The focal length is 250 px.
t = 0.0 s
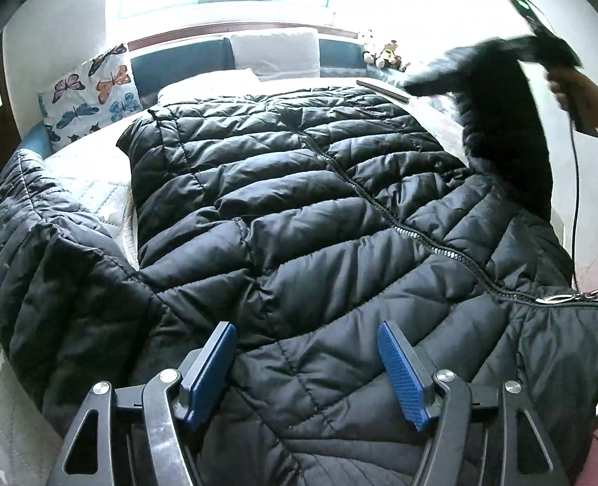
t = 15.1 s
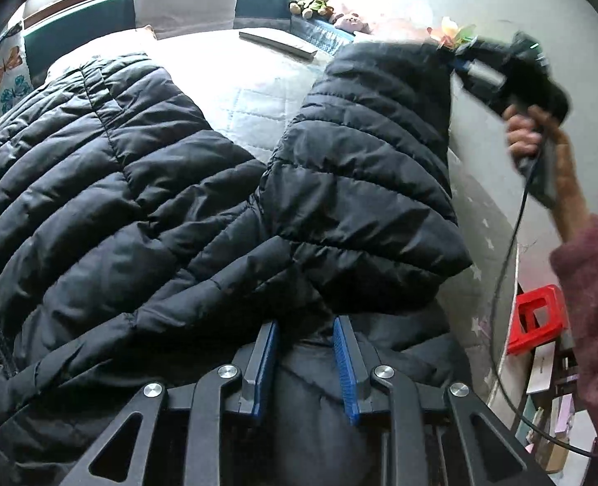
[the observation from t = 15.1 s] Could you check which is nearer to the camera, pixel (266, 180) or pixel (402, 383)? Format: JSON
{"value": "pixel (402, 383)"}

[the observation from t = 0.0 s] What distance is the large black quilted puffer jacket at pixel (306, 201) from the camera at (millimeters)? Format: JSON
{"value_mm": 187}

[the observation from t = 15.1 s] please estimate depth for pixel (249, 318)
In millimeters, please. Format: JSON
{"value_mm": 120}

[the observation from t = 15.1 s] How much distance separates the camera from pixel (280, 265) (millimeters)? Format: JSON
{"value_mm": 121}

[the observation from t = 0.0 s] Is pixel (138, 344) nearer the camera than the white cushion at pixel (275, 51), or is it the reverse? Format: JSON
{"value": "pixel (138, 344)"}

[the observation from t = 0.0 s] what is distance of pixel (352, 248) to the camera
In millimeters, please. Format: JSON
{"value_mm": 163}

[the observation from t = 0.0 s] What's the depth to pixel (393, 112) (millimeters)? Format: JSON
{"value_mm": 341}

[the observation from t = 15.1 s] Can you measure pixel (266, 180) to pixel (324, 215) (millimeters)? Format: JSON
{"value_mm": 38}

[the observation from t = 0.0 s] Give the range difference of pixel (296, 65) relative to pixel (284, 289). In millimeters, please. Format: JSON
{"value_mm": 1239}

